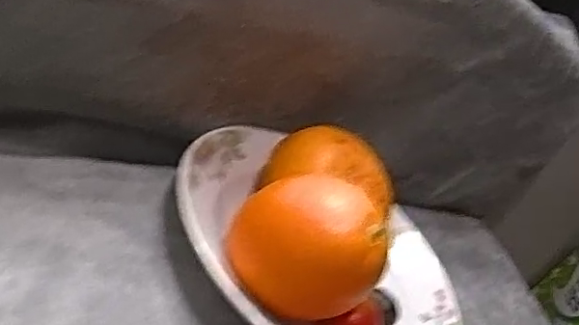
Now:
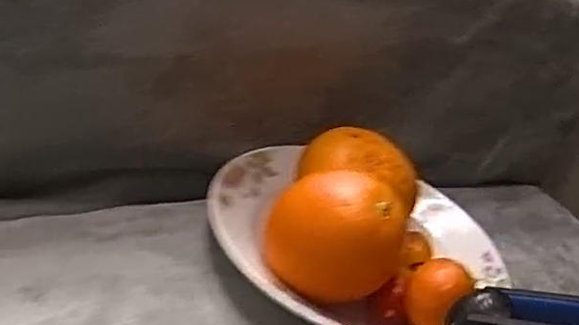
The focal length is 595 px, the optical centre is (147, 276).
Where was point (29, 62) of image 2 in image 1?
out of view
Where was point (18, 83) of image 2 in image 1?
out of view
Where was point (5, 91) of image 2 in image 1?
out of view
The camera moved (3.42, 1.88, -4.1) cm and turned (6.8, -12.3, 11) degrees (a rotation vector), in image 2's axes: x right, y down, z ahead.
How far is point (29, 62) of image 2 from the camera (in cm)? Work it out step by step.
In image 1: out of view, so can't triangulate
Depth ≈ 26.9 cm
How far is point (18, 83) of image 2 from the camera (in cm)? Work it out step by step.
In image 1: out of view, so can't triangulate
Depth ≈ 27.4 cm
